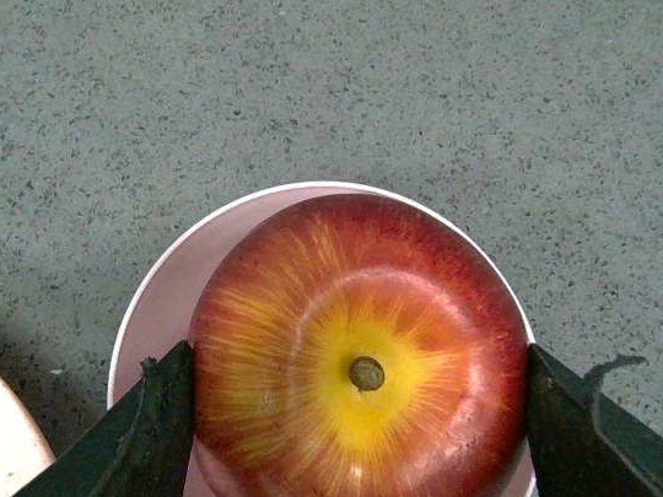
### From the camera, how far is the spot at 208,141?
20 cm

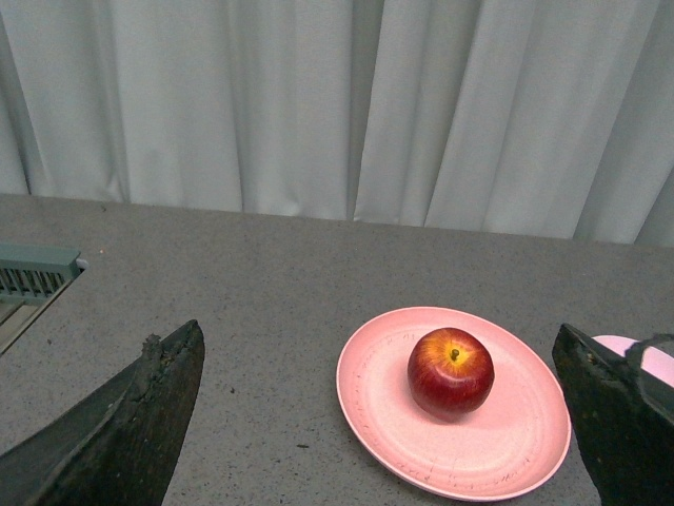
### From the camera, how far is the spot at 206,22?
60 cm

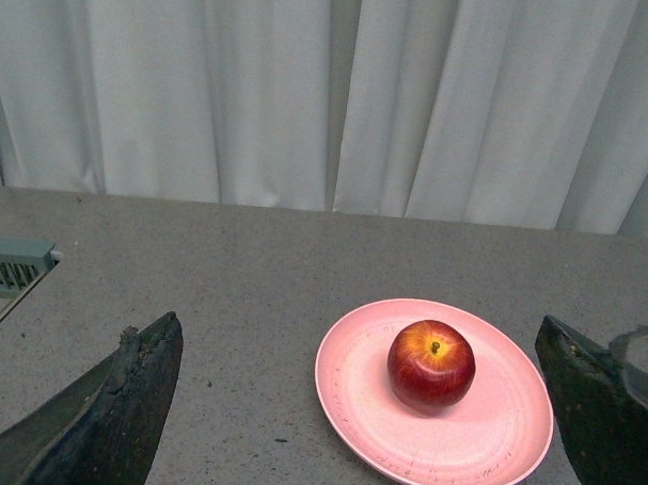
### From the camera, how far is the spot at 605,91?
65 cm

